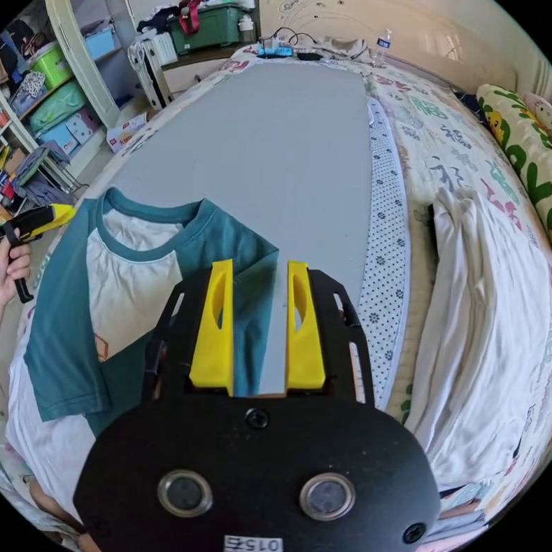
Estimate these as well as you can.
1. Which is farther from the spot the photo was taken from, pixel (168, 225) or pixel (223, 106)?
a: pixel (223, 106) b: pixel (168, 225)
a
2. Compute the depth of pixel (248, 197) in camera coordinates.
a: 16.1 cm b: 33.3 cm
b
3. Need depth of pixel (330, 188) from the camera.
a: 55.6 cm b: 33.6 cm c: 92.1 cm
b
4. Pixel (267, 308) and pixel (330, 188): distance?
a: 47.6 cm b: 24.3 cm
b
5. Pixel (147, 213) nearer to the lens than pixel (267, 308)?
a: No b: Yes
a
